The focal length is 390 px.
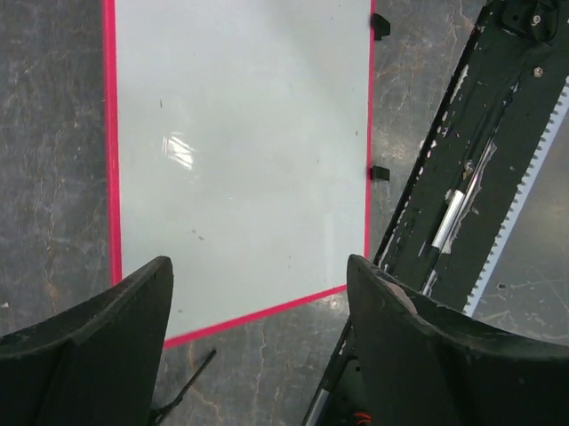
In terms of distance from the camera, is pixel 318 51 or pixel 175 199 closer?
pixel 175 199

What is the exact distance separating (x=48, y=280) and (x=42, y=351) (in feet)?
1.436

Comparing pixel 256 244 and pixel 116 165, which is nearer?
pixel 116 165

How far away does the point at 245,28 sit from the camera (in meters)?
0.286

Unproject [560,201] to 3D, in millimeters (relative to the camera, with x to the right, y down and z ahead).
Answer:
(319, -13, 461)

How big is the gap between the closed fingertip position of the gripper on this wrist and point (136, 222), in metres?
0.119

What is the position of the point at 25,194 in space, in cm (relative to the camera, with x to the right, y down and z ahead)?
(-29.4, -2.1, 41.7)

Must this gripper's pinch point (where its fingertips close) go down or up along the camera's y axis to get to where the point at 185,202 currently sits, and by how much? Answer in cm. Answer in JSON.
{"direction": "up", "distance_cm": 2.6}

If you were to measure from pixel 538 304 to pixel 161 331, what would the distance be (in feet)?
1.599

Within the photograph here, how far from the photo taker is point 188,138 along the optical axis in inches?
10.14

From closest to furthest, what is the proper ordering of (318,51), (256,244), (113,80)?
(113,80) → (256,244) → (318,51)

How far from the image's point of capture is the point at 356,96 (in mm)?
394

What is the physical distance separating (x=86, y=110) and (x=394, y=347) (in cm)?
43.1

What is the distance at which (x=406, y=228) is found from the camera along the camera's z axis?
0.453 meters

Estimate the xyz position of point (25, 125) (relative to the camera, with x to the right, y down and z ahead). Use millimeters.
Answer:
(-290, -98, 412)

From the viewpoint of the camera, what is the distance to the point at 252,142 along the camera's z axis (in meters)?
0.299

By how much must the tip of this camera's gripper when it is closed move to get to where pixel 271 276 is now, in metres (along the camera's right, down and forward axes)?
(-0.001, 0.034, 0.175)

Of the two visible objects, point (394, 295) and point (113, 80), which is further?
point (113, 80)

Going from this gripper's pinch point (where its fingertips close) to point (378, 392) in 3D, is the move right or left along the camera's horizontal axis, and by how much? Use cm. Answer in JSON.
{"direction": "right", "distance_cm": 3.7}

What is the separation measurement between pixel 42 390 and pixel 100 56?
1.444 feet

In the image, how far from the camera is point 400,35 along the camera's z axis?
1.426ft

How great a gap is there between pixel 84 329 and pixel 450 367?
71mm

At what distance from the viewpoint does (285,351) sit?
17.86 inches

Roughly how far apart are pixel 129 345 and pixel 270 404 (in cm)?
41.2

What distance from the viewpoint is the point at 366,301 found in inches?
4.70

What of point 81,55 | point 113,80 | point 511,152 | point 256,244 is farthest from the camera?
point 511,152

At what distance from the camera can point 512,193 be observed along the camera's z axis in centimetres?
45.4
